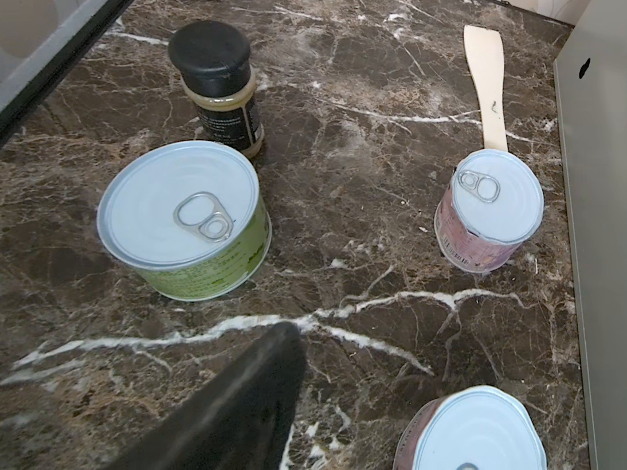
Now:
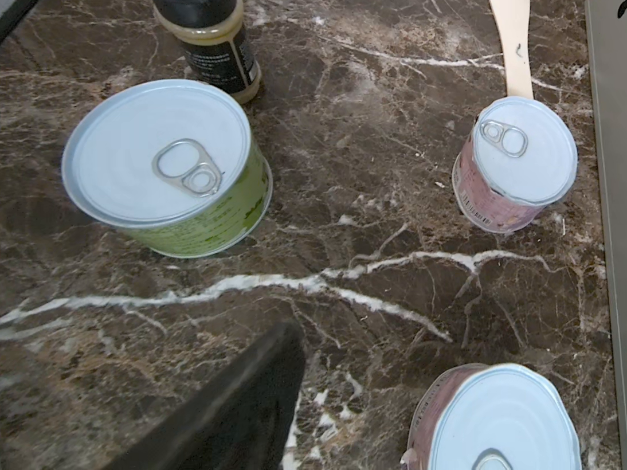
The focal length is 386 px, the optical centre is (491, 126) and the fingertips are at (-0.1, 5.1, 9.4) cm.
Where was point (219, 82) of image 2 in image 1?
[228, 141]
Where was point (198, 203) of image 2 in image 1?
[212, 248]
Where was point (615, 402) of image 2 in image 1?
[585, 430]
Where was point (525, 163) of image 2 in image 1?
[498, 208]
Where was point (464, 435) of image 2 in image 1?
[442, 451]
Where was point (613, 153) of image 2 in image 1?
[580, 197]
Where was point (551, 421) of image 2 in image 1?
[521, 438]
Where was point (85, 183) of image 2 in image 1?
[115, 231]
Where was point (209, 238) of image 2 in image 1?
[216, 281]
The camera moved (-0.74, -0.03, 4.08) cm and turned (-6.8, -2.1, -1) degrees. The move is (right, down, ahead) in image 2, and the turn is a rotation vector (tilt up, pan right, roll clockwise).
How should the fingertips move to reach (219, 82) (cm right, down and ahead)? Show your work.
In image 1: (228, 141)
Lens distortion: small
Without the rotation = (228, 141) rotated by (6.8, 2.1, 1) degrees = (248, 91)
Shift in x = 248 - 219 = 29 px
Pixels from centre = 248 - 491 = -243 px
Depth = (focal length × move right - pixels from centre × move ahead) / shift = (386 × (-0.74) - (-243) × 4.08) / 29 = (-285.64 - (-991.44)) / 29 = 705.8 / 29 = 24.3 cm
Right of the camera ≈ -17.1 cm
Down from the camera ≈ -2.6 cm
Offset = (right, down, depth) - fingertips = (-17.1, -2.6, 24.3) - (-0.1, 5.1, 9.4) = (-17.0, -7.7, 14.9) cm
If I closed now, would that point be between the fingertips? no
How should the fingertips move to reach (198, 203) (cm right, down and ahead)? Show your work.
In image 1: (212, 248)
Lens distortion: small
Without the rotation = (212, 248) rotated by (6.8, 2.1, 1) degrees = (239, 192)
Shift in x = 239 - 198 = 41 px
Pixels from centre = 239 - 491 = -252 px
Depth = (focal length × move right - pixels from centre × move ahead) / shift = (386 × (-0.74) - (-252) × 4.08) / 41 = (-285.64 - (-1028.16)) / 41 = 742.52 / 41 = 18.1 cm
Right of the camera ≈ -13.7 cm
Down from the camera ≈ 3.4 cm
Offset = (right, down, depth) - fingertips = (-13.7, 3.4, 18.1) - (-0.1, 5.1, 9.4) = (-13.6, -1.7, 8.7) cm
If I closed now, would that point be between the fingertips? no
